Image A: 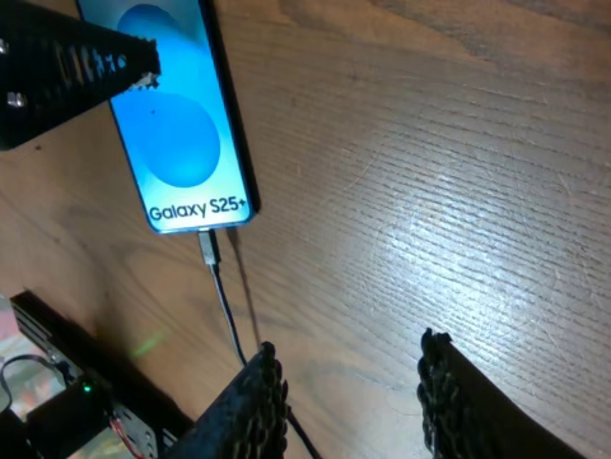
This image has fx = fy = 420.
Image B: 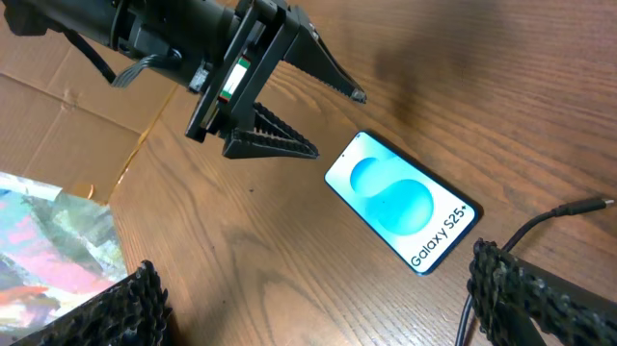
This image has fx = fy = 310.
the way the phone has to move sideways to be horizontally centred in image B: left.
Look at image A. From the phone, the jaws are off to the right as seen in the photo.
